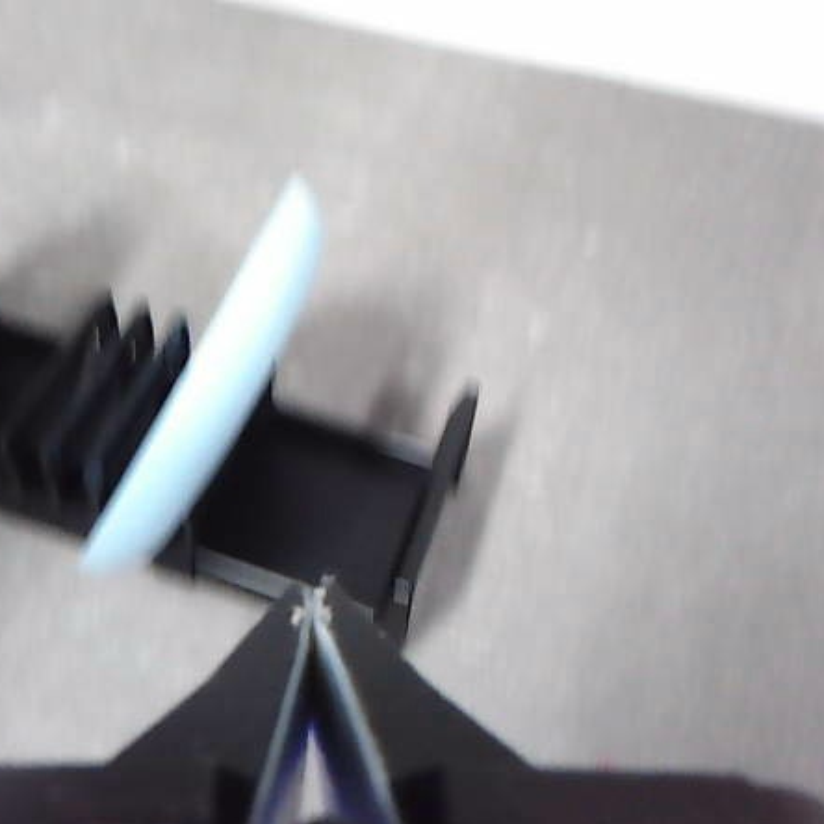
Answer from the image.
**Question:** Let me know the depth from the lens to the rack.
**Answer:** 47.5 centimetres

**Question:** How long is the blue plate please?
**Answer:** 17.3 centimetres

